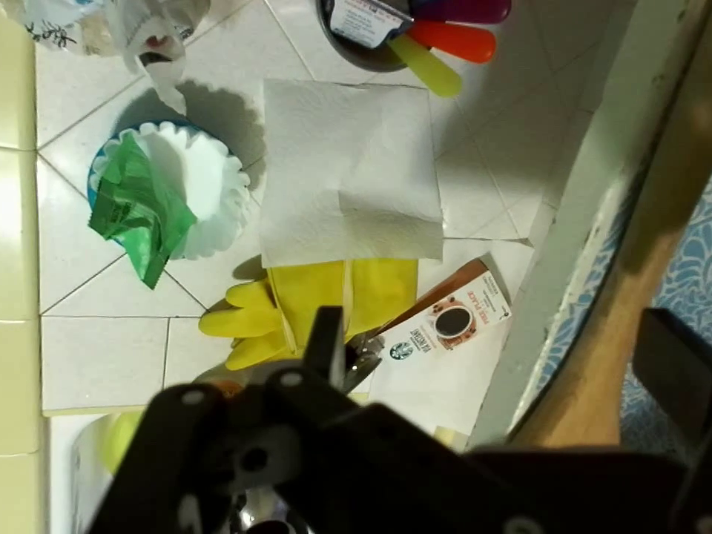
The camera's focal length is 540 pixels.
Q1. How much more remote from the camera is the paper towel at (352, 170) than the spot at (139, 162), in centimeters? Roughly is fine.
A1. 11 centimeters farther.

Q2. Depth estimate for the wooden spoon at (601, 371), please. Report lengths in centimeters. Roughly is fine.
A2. About 19 centimeters.

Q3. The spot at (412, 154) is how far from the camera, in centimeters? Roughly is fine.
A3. 55 centimeters from the camera.

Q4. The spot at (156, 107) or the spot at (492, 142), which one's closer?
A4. The spot at (156, 107), it seems.

